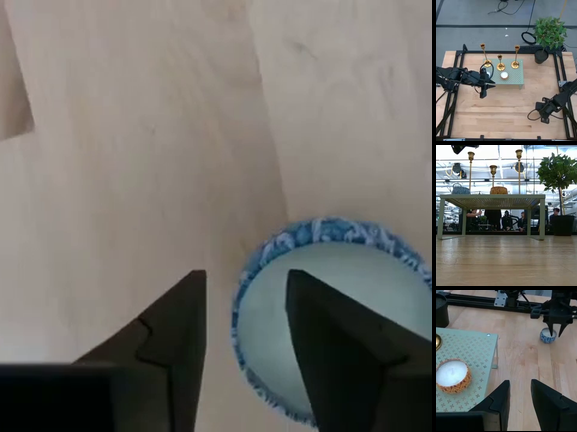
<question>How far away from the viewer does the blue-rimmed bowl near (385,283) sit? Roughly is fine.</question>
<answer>11 cm</answer>
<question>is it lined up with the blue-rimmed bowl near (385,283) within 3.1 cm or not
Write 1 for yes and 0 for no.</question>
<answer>0</answer>
